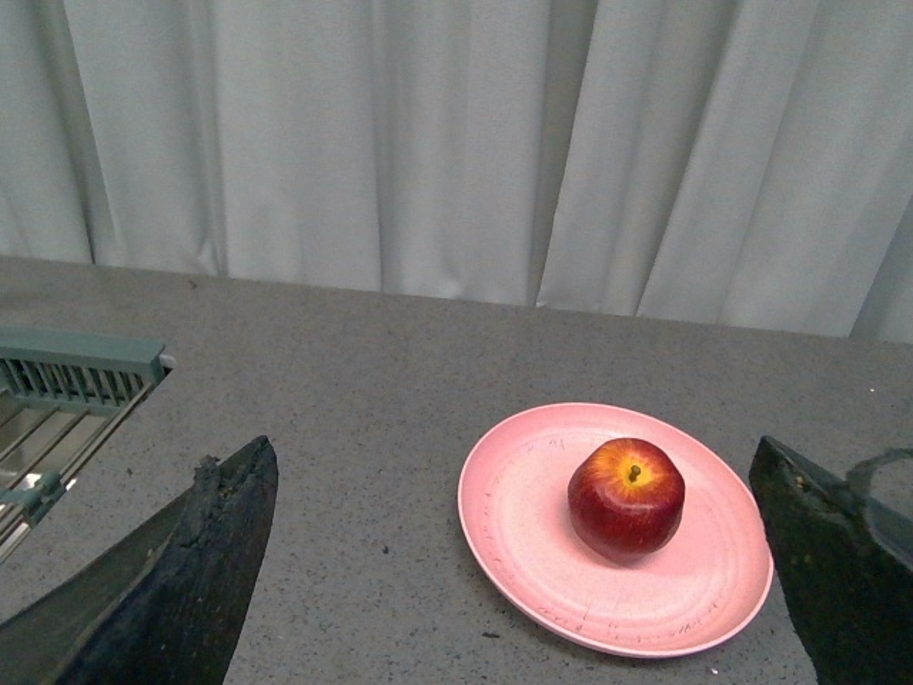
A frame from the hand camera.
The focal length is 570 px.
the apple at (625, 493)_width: 8.2 centimetres.
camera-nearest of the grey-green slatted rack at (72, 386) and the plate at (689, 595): The plate.
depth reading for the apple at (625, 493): 37.6 centimetres.
